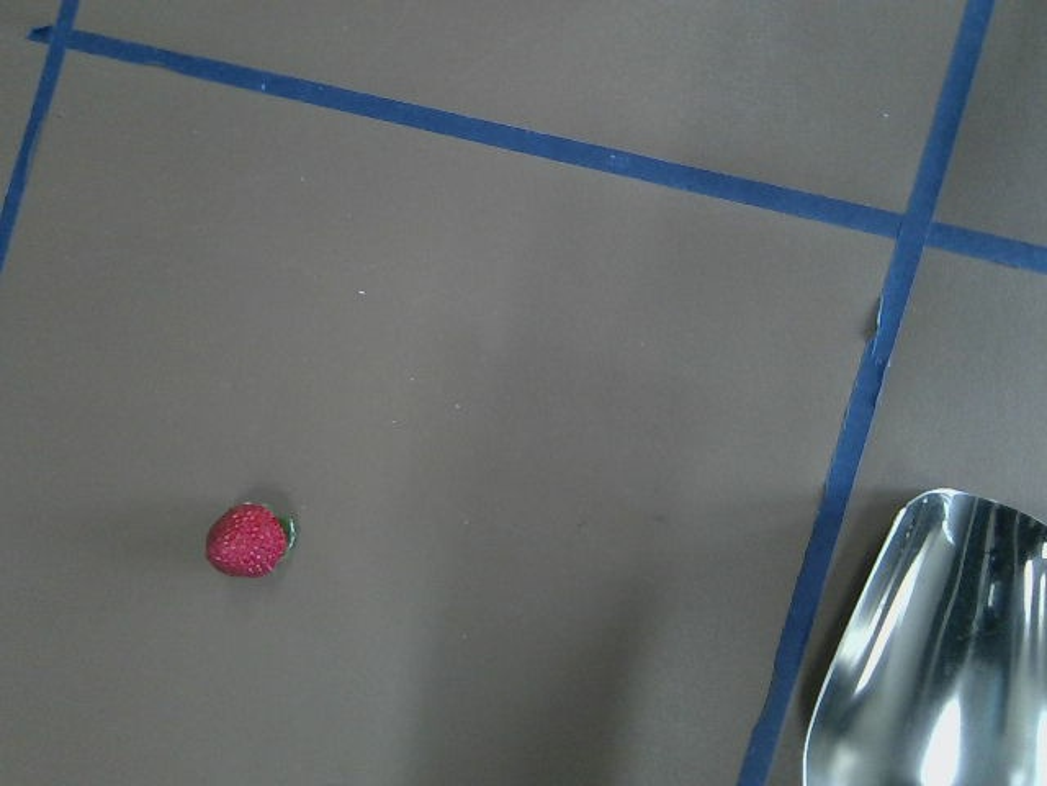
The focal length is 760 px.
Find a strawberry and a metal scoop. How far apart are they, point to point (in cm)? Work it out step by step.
Strawberry: pixel (249, 539), depth ≈ 31.4 cm
Metal scoop: pixel (933, 700), depth ≈ 27.2 cm
Difference in the image plane ≈ 26.6 cm
Depth difference = 31.4 − 27.2 = 4.2 cm
Total distance = √(difference in the image plane² + depth difference²) = √(26.6² + 4.2²) = 26.9 cm
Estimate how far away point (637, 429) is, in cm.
31.1
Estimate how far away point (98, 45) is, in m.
0.36
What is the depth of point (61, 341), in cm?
35.9
